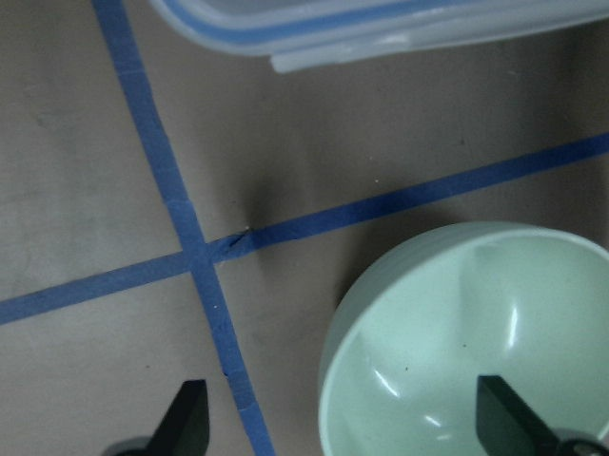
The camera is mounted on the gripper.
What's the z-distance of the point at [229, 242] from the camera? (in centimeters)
Its depth is about 18.6 centimeters.
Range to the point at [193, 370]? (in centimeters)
Looks like 20.3 centimeters.
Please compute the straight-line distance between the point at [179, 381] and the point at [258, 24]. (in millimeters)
Estimated: 158 millimeters.
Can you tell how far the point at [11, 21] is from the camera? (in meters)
Roughly 0.146 meters.
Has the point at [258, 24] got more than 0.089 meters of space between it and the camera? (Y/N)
Y.
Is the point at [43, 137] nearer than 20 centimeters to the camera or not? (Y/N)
Y.
